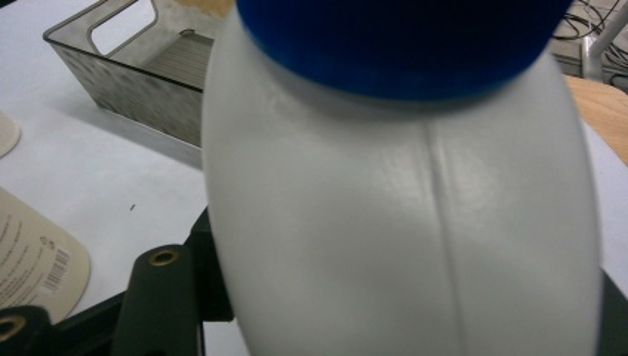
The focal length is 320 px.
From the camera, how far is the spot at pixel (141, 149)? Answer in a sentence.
That's 29.3 cm.
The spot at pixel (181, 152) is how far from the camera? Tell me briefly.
Around 29.0 cm.
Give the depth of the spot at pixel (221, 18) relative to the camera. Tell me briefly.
36.4 cm from the camera.
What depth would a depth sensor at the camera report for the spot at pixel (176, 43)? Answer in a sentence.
That's 38.2 cm.
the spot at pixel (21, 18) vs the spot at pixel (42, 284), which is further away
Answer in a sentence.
The spot at pixel (21, 18) is further away.
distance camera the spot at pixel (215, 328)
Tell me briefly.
Somewhere near 20.7 cm.
